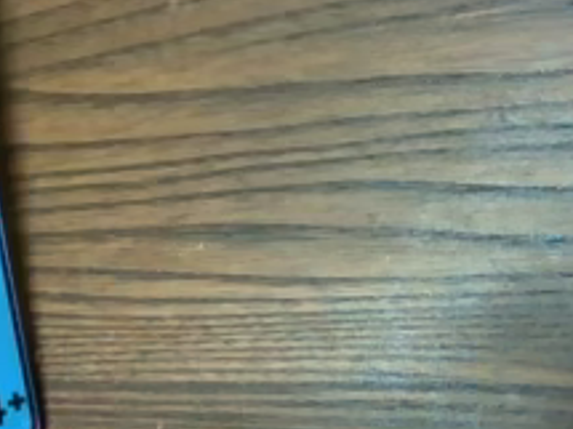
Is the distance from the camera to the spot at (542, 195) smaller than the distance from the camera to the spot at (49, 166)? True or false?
true
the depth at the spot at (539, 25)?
7.1 inches
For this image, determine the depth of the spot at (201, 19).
7.9 inches
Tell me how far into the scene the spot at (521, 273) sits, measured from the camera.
6.9 inches
